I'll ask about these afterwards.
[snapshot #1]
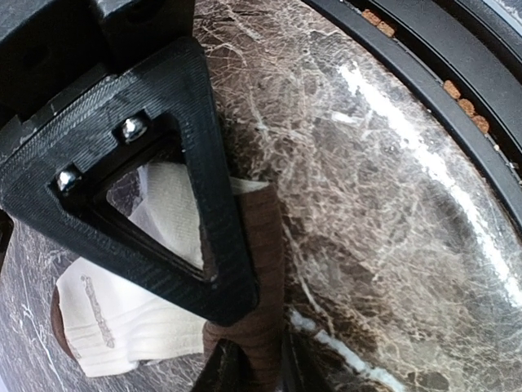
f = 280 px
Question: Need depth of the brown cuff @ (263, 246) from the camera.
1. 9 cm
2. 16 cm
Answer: 1

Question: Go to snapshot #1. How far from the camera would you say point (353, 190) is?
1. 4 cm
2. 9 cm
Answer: 2

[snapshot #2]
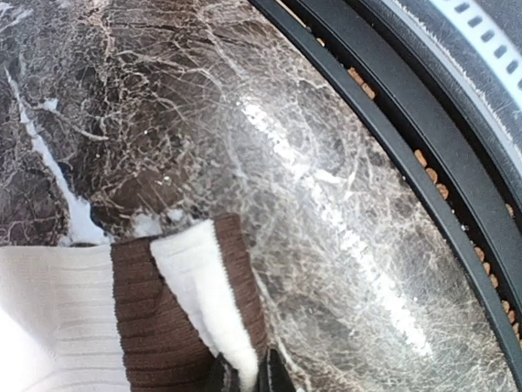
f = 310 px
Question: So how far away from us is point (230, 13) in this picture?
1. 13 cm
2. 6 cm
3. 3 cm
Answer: 1

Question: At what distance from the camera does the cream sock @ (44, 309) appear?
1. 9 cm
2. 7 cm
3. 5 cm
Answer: 1

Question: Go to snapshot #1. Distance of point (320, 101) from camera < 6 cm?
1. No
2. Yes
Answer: 1

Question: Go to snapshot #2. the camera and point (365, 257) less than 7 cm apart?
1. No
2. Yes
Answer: 1

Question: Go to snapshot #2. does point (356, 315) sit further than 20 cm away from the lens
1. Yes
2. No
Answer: 2

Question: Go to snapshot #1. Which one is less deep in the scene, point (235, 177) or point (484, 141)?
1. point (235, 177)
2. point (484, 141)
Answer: 2

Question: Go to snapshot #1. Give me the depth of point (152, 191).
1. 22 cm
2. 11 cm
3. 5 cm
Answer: 2

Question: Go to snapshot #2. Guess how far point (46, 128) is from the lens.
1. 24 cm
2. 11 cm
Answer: 2

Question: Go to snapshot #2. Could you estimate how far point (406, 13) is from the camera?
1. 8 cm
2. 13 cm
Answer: 2

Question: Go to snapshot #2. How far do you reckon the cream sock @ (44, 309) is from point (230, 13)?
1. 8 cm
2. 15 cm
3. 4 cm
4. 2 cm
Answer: 2

